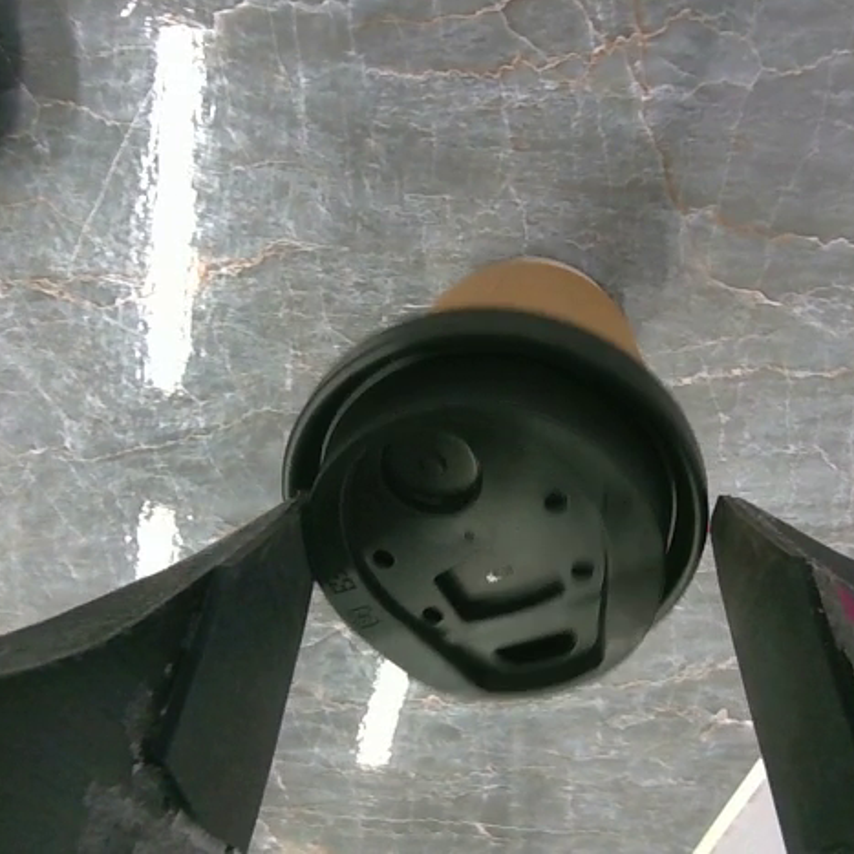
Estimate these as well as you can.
[request] Estimate the straight-line distance from the gripper tips to the black lid located at <500, 470>. [inches] No need to be exact.
[reply] 1 inch
